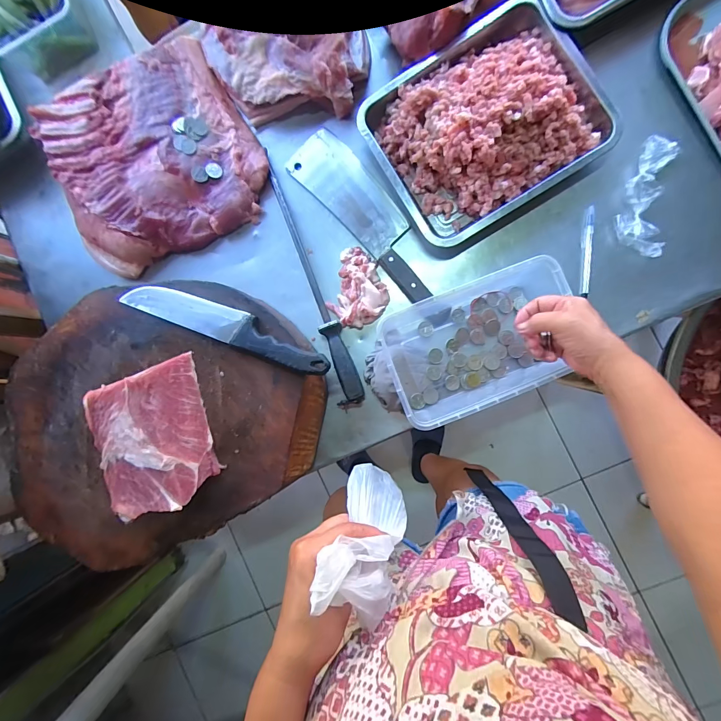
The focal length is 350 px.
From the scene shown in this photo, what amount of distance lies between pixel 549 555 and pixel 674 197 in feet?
1.730

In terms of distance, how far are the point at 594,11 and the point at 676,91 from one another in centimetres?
15.9

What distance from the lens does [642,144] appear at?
1.652 feet

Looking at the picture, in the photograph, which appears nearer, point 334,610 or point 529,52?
point 334,610

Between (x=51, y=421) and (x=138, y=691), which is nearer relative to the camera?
(x=51, y=421)

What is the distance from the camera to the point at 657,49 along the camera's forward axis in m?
0.497

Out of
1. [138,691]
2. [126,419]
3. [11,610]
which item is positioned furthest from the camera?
[138,691]

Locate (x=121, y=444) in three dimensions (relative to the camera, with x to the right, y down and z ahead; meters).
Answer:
(-0.295, 0.104, 0.432)

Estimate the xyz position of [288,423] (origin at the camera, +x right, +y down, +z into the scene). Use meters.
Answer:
(-0.098, 0.085, 0.477)

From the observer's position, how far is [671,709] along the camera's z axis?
9.24 inches

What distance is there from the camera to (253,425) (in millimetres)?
483

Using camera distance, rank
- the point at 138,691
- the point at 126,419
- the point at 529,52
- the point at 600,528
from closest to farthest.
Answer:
the point at 126,419 → the point at 529,52 → the point at 600,528 → the point at 138,691

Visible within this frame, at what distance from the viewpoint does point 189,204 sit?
1.864 ft

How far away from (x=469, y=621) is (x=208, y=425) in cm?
38.3

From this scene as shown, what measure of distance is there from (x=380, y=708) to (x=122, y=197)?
704mm

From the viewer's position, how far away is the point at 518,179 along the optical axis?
50.8cm

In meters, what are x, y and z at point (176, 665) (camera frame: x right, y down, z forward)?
(-0.707, 1.170, 1.344)

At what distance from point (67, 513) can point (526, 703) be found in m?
0.590

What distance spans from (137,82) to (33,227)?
1.031 feet

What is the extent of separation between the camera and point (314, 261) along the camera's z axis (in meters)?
0.573

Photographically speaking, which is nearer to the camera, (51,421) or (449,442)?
(51,421)

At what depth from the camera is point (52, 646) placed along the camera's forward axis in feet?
2.733

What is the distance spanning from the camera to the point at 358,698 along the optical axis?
223 mm
